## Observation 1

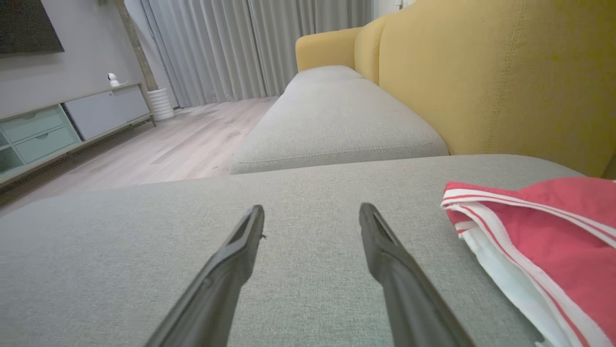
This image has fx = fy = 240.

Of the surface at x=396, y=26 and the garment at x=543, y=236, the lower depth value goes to the garment at x=543, y=236.
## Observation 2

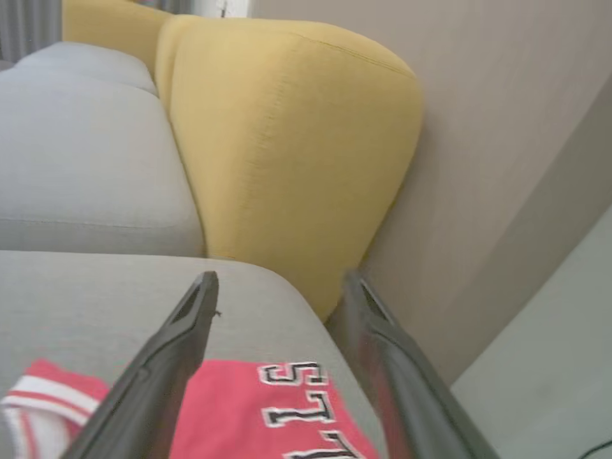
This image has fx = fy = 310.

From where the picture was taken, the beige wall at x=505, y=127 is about 469 mm away.
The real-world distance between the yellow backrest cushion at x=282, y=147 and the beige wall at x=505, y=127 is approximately 314 mm.
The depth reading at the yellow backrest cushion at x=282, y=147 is 462 mm.
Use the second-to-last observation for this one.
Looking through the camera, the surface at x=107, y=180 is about 1504 mm away.
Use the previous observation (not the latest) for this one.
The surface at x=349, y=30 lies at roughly 2409 mm from the camera.
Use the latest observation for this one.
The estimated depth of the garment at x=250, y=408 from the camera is 195 mm.
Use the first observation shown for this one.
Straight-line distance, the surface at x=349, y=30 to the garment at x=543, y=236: 2830 mm.
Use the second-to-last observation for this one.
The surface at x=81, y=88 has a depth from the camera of 2111 mm.
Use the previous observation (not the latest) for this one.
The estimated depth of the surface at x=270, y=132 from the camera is 671 mm.
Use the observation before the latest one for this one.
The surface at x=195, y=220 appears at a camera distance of 294 mm.
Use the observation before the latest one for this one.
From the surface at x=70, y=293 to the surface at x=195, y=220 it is 135 mm.
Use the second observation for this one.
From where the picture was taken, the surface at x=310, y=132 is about 466 mm away.
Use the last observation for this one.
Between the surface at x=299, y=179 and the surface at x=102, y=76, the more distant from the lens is the surface at x=102, y=76.
